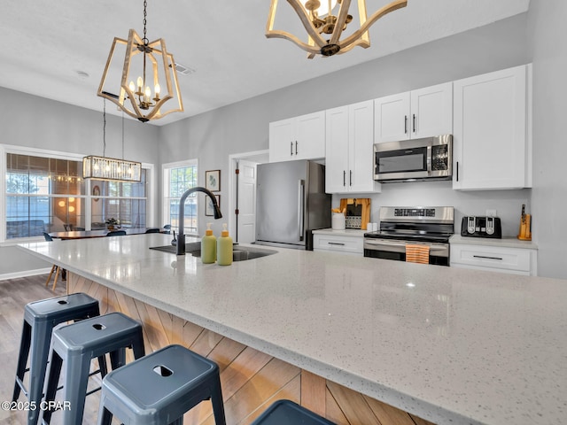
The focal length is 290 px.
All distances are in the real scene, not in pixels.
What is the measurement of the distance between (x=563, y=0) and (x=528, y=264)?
1.73 meters

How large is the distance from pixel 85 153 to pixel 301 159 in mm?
4310

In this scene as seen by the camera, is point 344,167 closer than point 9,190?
Yes

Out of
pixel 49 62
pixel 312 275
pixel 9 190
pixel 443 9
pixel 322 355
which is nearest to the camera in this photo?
pixel 322 355

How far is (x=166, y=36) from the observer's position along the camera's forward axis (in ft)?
10.4

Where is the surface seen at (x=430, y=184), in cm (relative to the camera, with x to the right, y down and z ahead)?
(166, -32, 325)

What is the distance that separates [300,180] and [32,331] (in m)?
2.69

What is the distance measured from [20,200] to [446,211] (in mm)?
6374

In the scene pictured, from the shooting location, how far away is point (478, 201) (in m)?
2.97

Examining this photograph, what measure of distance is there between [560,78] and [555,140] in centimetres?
35

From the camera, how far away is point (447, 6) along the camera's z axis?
8.81 ft

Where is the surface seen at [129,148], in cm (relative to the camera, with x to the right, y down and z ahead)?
(-323, -135, 603)

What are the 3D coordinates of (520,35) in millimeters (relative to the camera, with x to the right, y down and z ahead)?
(2292, -1709, 2777)

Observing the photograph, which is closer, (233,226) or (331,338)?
(331,338)

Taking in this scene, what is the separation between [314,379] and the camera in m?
0.84

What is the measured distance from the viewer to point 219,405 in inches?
37.9

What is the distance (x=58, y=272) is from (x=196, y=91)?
3520 mm

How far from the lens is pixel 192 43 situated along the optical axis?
10.8 feet

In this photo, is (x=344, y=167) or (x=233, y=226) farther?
(x=233, y=226)

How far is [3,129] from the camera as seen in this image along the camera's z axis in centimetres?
450

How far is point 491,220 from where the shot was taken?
8.92 ft

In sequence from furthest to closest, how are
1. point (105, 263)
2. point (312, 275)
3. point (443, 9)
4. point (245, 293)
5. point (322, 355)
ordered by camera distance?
point (443, 9), point (105, 263), point (312, 275), point (245, 293), point (322, 355)

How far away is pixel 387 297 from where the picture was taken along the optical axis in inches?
38.4
